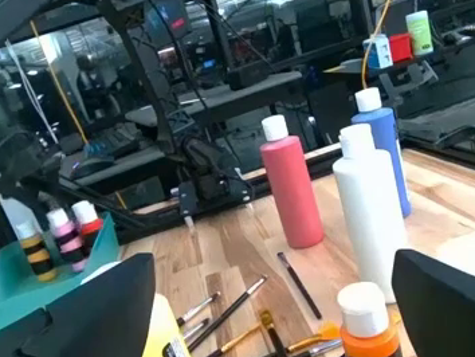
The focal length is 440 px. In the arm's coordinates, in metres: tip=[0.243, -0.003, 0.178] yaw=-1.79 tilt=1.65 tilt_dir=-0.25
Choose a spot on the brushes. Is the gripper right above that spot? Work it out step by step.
Brushes: at (281, 353)
Going straight down, the gripper lands: below the picture
Gap right in the picture: about -0.035 m
Gap up in the picture: about 0.218 m
Picture right, in the arm's axes = (cos(yaw), sin(yaw)) = (cos(-1.79), sin(-1.79)) = (-0.217, -0.976)
Picture up, in the arm's axes = (-sin(yaw), cos(yaw)) = (0.976, -0.217)
Move = gap right * picture right + gap up * picture up = -0.035 * (-0.217, -0.976) + 0.218 * (0.976, -0.217) = (0.220, -0.013) m
Goal = tip + move = (0.243, -0.003) + (0.220, -0.013) = (0.463, -0.016) m
Distance to move = sqrt(0.220^2 + (-0.013)^2) = 0.220 m
Lined up (within 0.02 m)? 0.220 >= 0.02, so no
